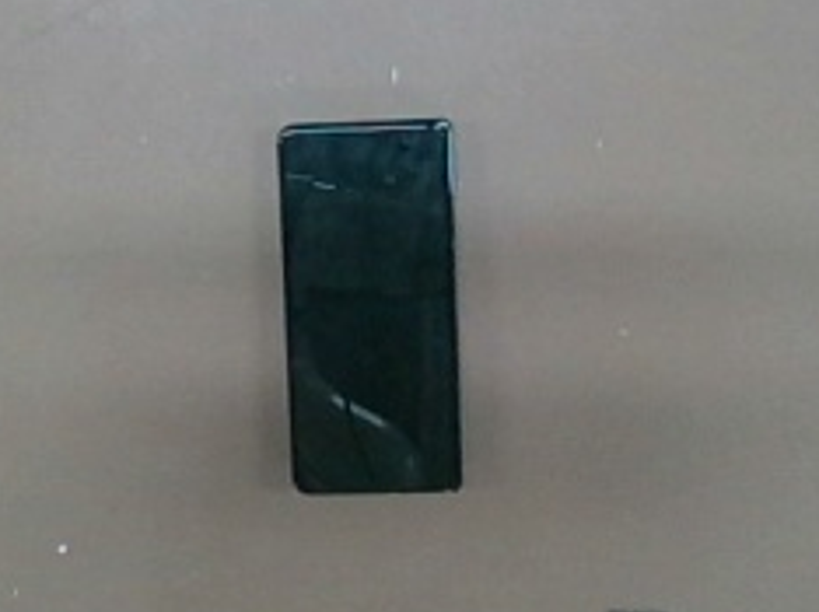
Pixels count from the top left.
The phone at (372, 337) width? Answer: roughly 2.7 inches
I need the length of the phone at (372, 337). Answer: I make the phone at (372, 337) about 6.1 inches.
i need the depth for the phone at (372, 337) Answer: The phone at (372, 337) sits about 22.2 inches away.
